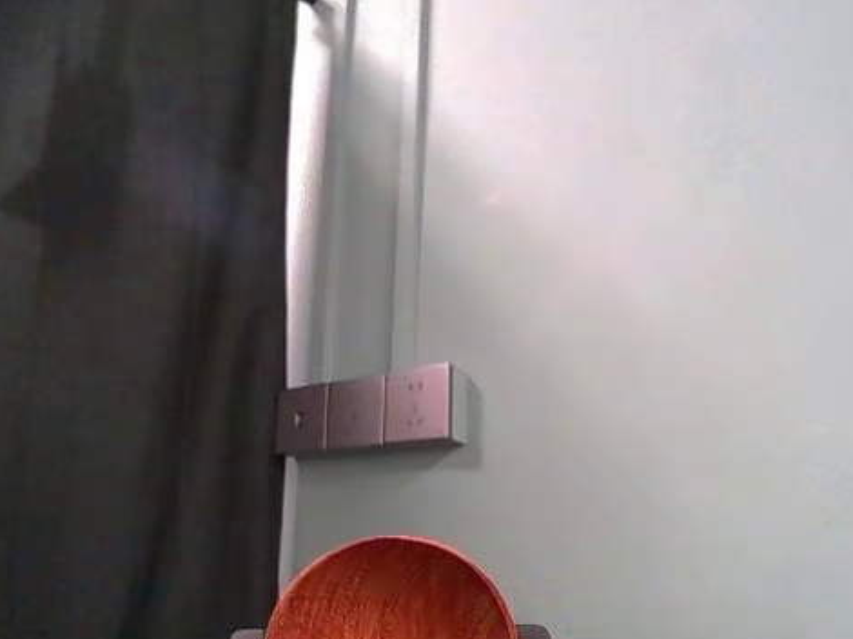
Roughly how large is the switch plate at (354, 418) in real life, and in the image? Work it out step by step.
Physical size ≈ 8.4 cm
Edges: (354, 380), (354, 449)
Size in the image = 449 - 380 = 69 px
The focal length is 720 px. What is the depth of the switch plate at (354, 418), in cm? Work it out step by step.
Depth = focal length × physical size / size in the image = 720 × 8.4 / 69 = 87.7 cm
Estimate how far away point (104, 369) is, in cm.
86.3
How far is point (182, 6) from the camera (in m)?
1.00
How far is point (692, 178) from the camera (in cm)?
71.5
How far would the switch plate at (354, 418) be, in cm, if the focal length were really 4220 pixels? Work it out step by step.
Depth = focal length × physical size / size in the image = 4220 × 8.4 / 69 = 513.7 cm
